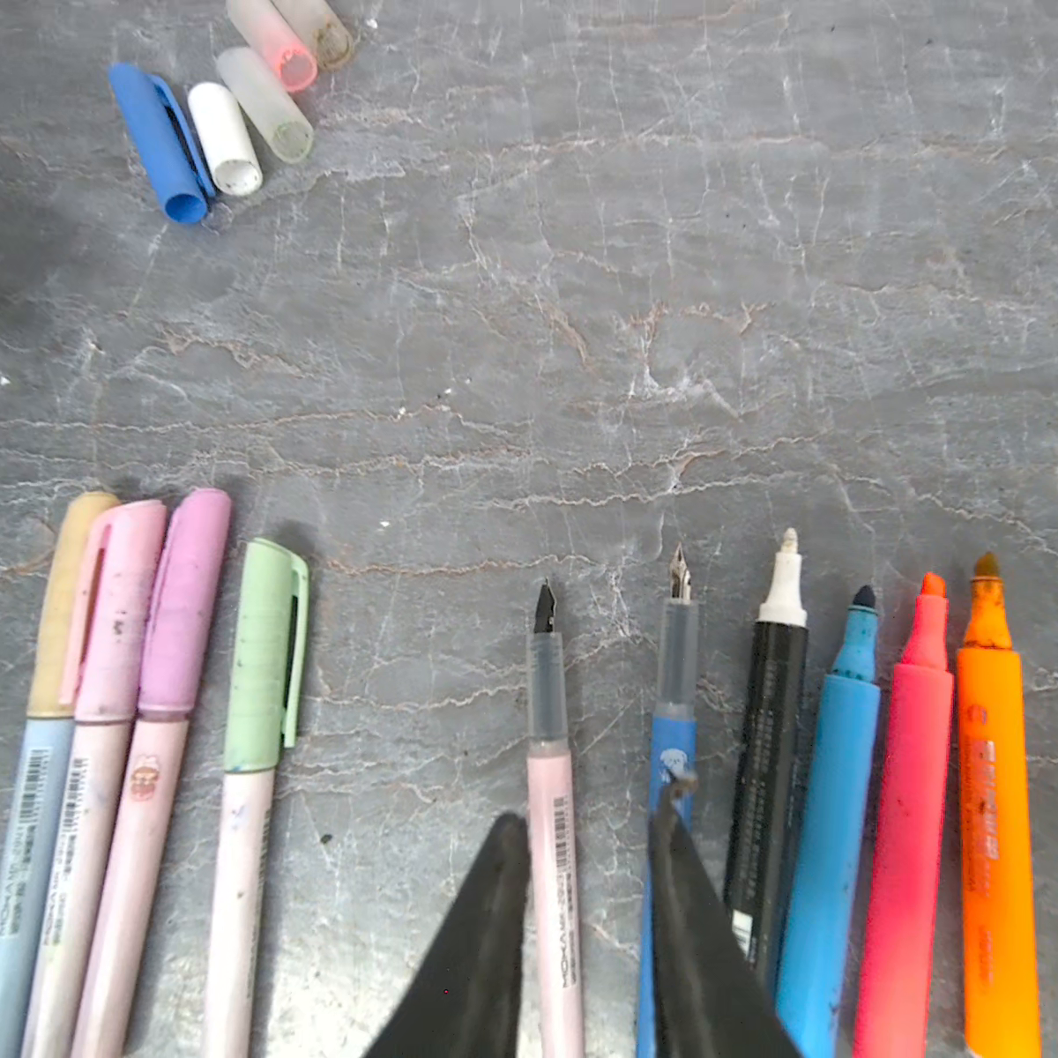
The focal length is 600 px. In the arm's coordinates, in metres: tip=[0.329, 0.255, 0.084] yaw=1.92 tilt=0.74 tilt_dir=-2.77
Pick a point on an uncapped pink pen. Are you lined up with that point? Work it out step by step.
Uncapped pink pen: pixel (551, 779)
Where the gripper would land if lowered vertically: (585, 785)
Offset right in the image ≈ -0.009 m
Offset up in the image ≈ 0.003 m
Image right, in the arm's axes = (cos(yaw), sin(yaw)) = (cos(1.92), sin(1.92)) = (-0.342, 0.940)
Image up, in the arm's axes = (-sin(yaw), cos(yaw)) = (-0.940, -0.342)
Move = offset right × image right + offset up × image up = -0.009 × (-0.342, 0.940) + 0.003 × (-0.940, -0.342) = (0.000, -0.009) m
Goal = tip + move = (0.329, 0.255) + (0.000, -0.009) = (0.329, 0.246) m
Distance to move = √(0.000² + (-0.009)²) = 0.009 m
Lined up (within 0.02 m)? 0.009 < 0.02, so yes
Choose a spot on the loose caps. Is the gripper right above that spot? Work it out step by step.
Loose caps: pixel (225, 130)
Where the gripper would land if lowered vertically: (585, 785)
Offset right in the image ≈ -0.121 m
Offset up in the image ≈ 0.191 m
Image right, in the arm's axes = (cos(yaw), sin(yaw)) = (cos(1.92), sin(1.92)) = (-0.342, 0.940)
Image up, in the arm's axes = (-sin(yaw), cos(yaw)) = (-0.940, -0.342)
Move = offset right × image right + offset up × image up = -0.121 × (-0.342, 0.940) + 0.191 × (-0.940, -0.342) = (-0.138, -0.179) m
Goal = tip + move = (0.329, 0.255) + (-0.138, -0.179) = (0.191, 0.076) m
Distance to move = √((-0.138)² + (-0.179)²) = 0.226 m
Lined up (within 0.02 m)? 0.226 ≥ 0.02, so no
